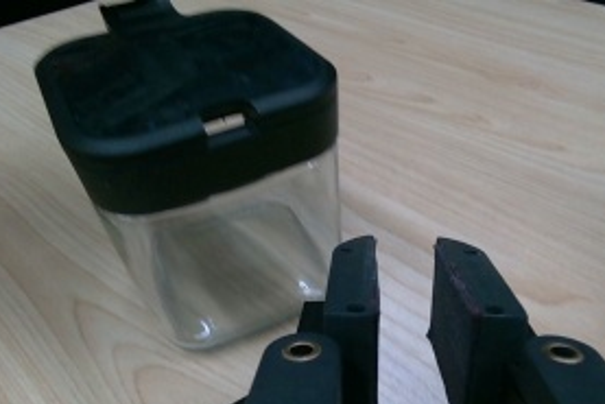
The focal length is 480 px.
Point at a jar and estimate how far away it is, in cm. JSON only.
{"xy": [202, 184], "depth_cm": 12.7}
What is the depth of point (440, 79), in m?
0.314
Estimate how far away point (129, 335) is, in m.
0.175
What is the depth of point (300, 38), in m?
0.365
